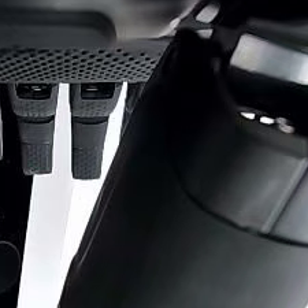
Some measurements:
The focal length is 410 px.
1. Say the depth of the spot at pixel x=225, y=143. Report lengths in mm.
Roughly 62 millimetres.
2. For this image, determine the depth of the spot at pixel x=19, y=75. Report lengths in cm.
I'd estimate 9.4 centimetres.
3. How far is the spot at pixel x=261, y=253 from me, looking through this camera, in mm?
The camera is 68 millimetres from the spot at pixel x=261, y=253.
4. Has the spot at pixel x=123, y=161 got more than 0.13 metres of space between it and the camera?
Nope.
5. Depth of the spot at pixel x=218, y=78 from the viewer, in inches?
About 2.4 inches from the camera.
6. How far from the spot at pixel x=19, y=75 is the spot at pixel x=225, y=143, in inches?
Estimated: 2.1 inches.
